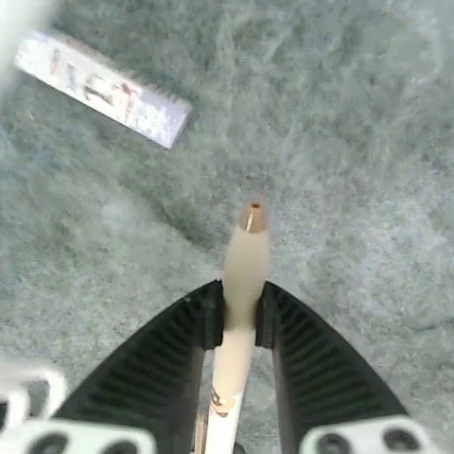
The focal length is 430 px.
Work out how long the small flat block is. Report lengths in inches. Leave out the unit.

2.6

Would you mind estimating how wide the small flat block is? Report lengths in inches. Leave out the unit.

0.7

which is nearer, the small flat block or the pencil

pencil

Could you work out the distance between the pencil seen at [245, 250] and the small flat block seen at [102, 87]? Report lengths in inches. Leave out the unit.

3.5

